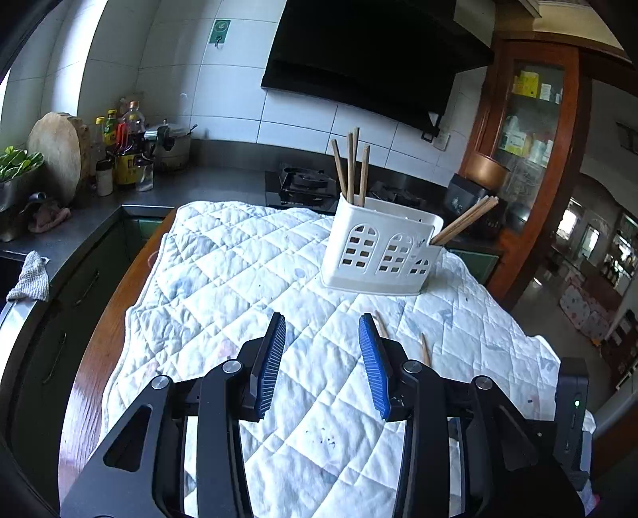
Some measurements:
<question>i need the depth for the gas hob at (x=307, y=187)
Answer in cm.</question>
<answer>Approximately 87.2 centimeters.</answer>
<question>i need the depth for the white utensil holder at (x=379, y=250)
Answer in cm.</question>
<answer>Approximately 37.0 centimeters.</answer>
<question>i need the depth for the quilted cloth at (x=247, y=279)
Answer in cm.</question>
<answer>Approximately 37.1 centimeters.</answer>
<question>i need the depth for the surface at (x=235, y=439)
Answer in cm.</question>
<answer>Approximately 4.8 centimeters.</answer>
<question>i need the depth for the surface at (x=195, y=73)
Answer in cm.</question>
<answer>Approximately 74.2 centimeters.</answer>
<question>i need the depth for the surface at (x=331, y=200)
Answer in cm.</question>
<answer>Approximately 87.1 centimeters.</answer>
